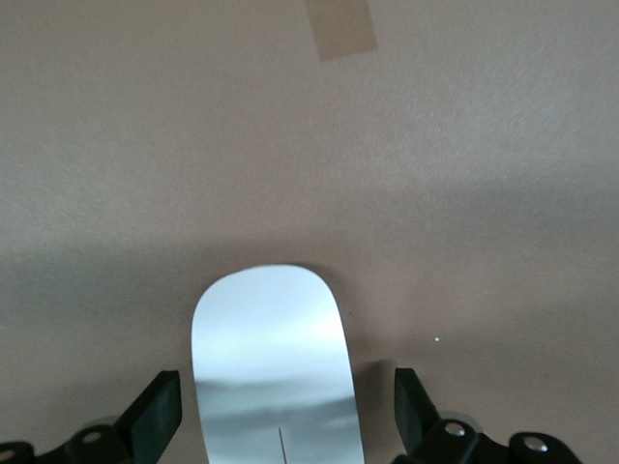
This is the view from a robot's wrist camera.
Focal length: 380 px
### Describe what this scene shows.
A smooth white object with a rounded end, which looks like a computer mouse, rests on a plain beige-grey surface. Two black gripper fingers reach in from the lower left and lower right. A flat tan patch is visible on the surface near the top.

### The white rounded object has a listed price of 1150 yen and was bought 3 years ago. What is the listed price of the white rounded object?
Its listed price is 1150 yen.

### How far is the mouse at 272,366 from where the picture was taken?
0.142 m

### Is the point at 279,188 more distant from the camera than 0.1 m? (yes/no)
yes

### What is the distance between the point at 279,188 and the mouse at 272,366, measured point to point?
0.068 m

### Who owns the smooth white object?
The photo doesn't show who owns it, so I can't tell.

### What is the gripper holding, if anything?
Nothing, as far as can be seen.

